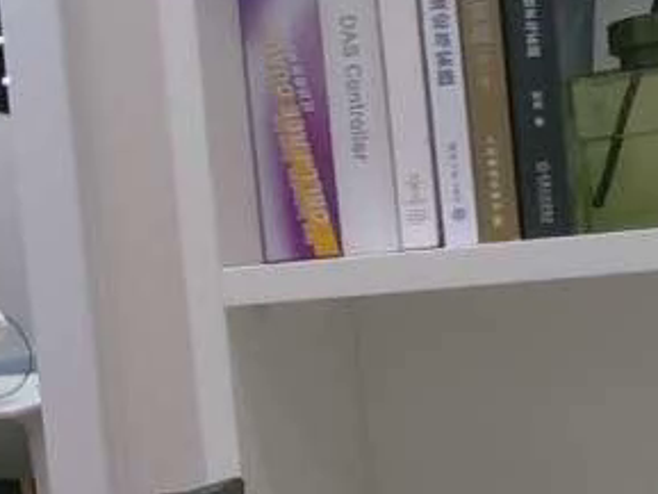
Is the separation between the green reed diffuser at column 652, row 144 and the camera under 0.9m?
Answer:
yes
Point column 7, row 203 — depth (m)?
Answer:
In this image, the depth of point column 7, row 203 is roughly 5.112m.
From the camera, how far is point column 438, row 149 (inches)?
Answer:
Along the camera's viewing axis, point column 438, row 149 is 17.6in out.
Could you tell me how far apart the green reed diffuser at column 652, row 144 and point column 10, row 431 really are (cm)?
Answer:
As the crow flies, the green reed diffuser at column 652, row 144 to point column 10, row 431 is 435.8cm.
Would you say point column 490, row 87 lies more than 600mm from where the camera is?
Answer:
no
